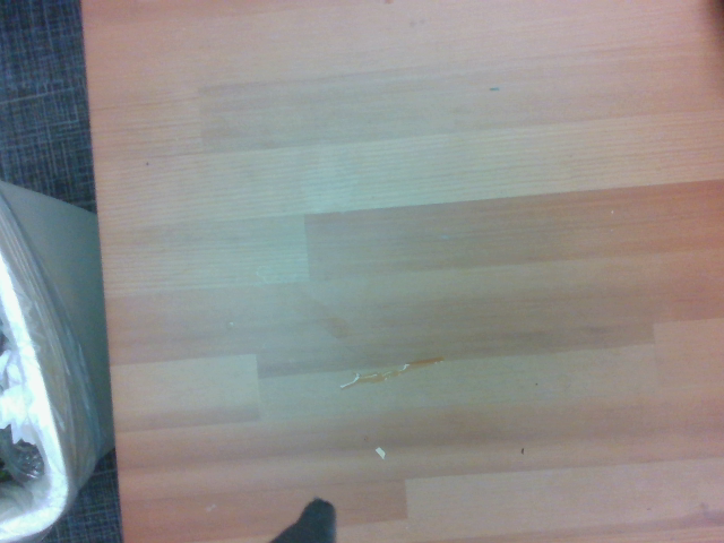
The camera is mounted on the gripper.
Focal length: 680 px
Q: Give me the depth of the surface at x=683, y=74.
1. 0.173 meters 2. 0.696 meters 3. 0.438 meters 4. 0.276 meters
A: 3.
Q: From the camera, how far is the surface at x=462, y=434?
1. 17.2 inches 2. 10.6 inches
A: 1.
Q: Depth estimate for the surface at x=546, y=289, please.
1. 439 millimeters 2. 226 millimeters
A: 1.
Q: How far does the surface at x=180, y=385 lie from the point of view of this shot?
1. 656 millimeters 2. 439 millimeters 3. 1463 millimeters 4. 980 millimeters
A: 2.
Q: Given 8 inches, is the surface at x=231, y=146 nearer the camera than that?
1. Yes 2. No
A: 2.
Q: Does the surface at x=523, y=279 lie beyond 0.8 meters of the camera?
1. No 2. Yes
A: 1.
